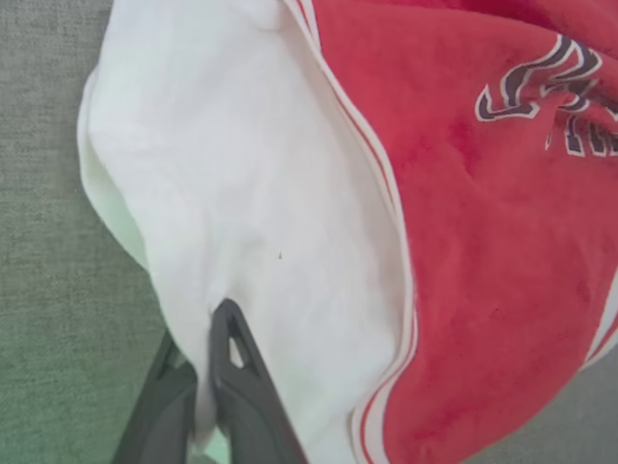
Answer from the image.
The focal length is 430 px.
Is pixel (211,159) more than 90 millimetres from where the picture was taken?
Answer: Yes.
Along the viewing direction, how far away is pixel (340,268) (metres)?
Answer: Looks like 0.140 metres.
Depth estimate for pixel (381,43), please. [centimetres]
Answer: Estimated at 15.9 centimetres.
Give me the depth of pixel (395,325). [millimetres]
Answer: It's about 146 millimetres away.
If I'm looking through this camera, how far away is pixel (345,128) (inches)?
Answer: The depth is 5.8 inches.
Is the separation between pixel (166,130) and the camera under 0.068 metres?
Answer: No.
